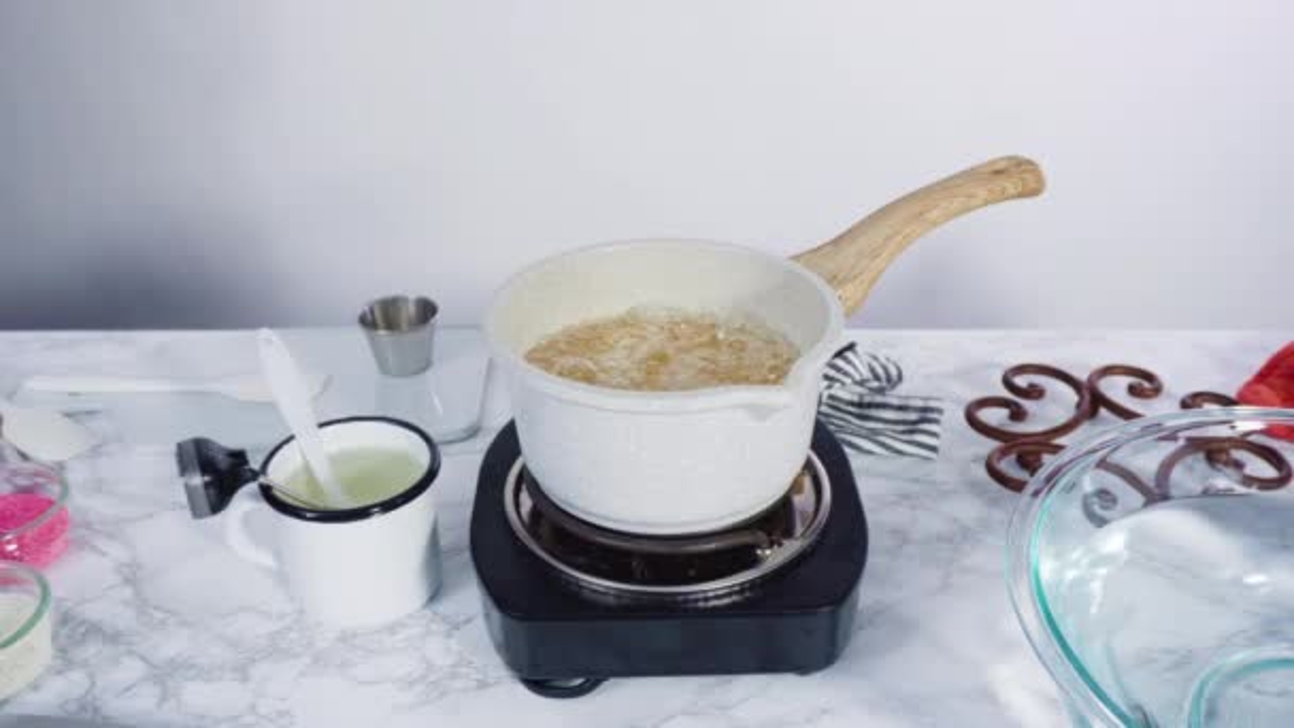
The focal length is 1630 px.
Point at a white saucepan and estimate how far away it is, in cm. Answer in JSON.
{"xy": [716, 422], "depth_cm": 77.4}
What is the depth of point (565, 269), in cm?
89.4
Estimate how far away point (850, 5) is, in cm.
134.9
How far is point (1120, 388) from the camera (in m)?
1.099
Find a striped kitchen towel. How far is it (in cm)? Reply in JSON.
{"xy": [877, 407], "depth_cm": 104.8}
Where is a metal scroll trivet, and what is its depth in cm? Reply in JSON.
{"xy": [1086, 411], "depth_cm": 104.9}
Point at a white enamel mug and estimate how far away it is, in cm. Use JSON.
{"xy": [347, 539], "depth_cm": 85.3}
